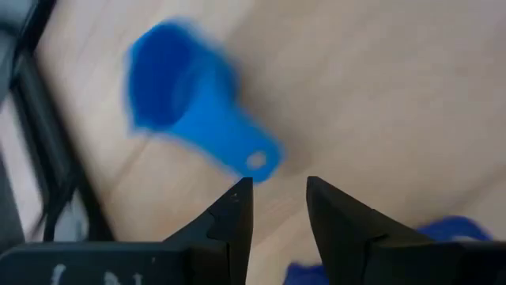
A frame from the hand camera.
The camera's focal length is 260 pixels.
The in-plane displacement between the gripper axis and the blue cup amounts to 3.1 centimeters to the left and 1.4 centimeters up.
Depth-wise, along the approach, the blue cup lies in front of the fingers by 4.9 centimeters.
